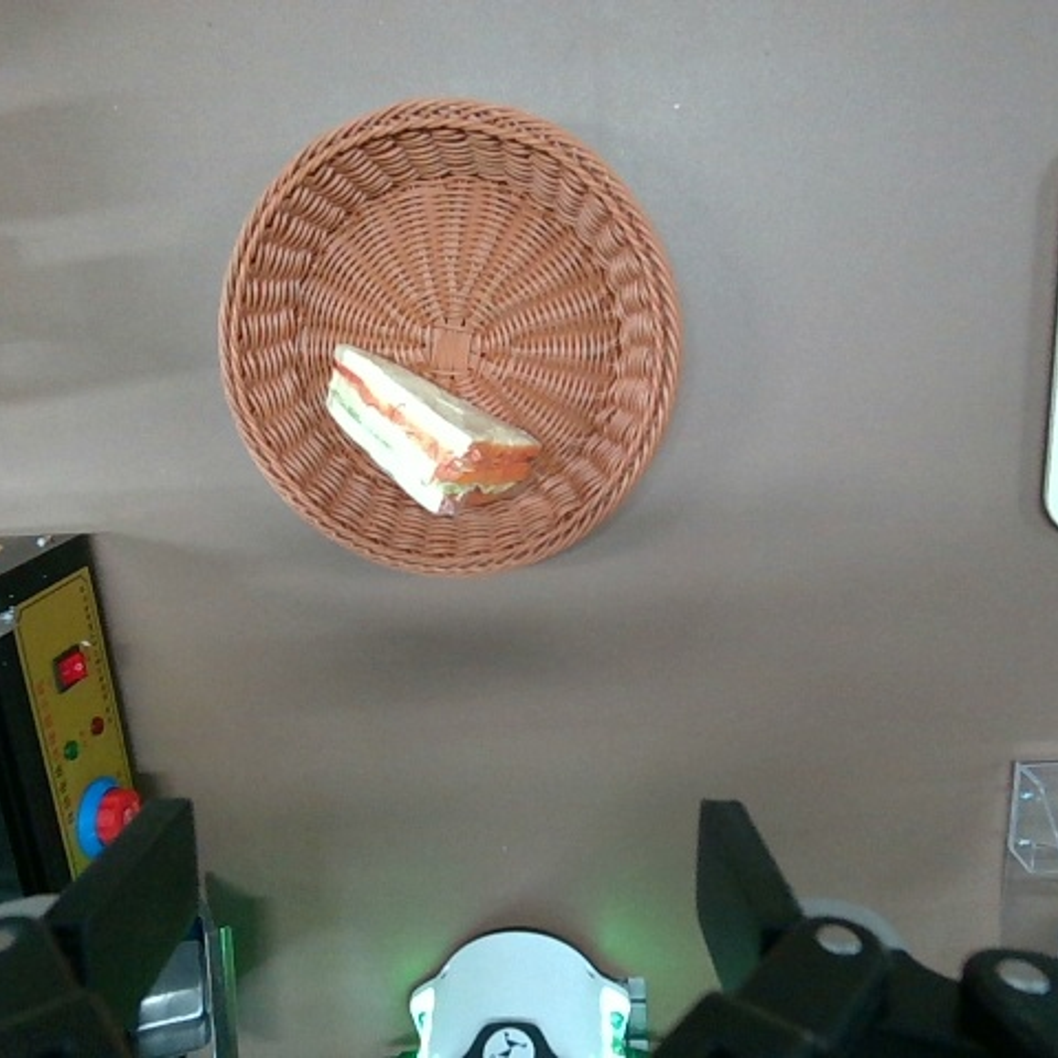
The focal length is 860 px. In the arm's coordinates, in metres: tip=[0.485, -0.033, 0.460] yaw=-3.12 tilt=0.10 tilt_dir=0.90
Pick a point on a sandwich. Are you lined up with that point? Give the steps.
Sandwich: pixel (450, 452)
Going straight down, the gripper lands at: (538, 459)
Error right in the image: about -0.046 m
Error up in the image: about 0.021 m
Image right, in the arm's axes = (cos(yaw), sin(yaw)) = (cos(-3.12), sin(-3.12)) = (-1.000, -0.022)
Image up, in the arm's axes = (-sin(yaw), cos(yaw)) = (0.022, -1.000)
Move = error right * image right + error up * image up = -0.046 * (-1.000, -0.022) + 0.021 * (0.022, -1.000) = (0.046, -0.020) m
Goal = tip + move = (0.485, -0.033) + (0.046, -0.020) = (0.531, -0.053) m
Distance to move = sqrt(0.046^2 + (-0.020)^2) = 0.050 m
Lined up (within 0.02 m)? 0.050 >= 0.02, so no
